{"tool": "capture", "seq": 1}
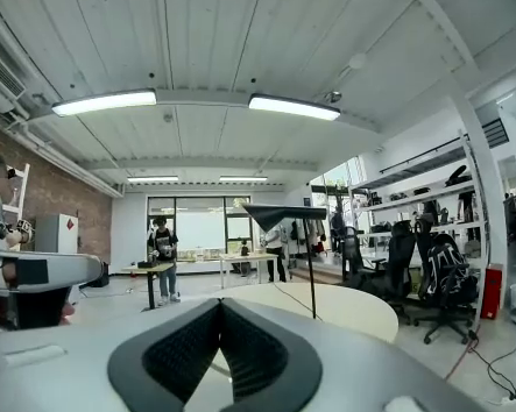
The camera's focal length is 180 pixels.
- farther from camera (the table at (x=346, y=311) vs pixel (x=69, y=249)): Pixel (x=69, y=249).
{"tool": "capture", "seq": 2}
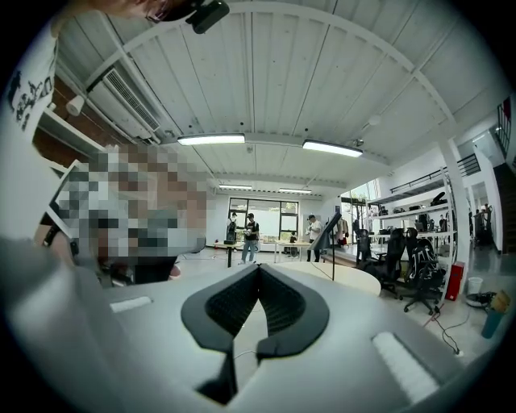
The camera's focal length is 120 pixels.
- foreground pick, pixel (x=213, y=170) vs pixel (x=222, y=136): Pixel (x=222, y=136).
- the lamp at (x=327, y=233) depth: 2.2 feet.
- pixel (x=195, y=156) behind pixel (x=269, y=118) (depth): 2.9 feet.
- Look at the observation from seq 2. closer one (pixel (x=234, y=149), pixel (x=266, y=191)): Pixel (x=234, y=149).
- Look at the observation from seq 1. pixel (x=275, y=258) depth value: 9.2 feet.
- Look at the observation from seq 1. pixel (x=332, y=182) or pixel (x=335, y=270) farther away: Pixel (x=332, y=182).
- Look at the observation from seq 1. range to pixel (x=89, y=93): 3.7 feet.
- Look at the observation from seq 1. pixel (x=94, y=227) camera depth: 9.3 feet.
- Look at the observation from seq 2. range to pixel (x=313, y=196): 14.4 feet.
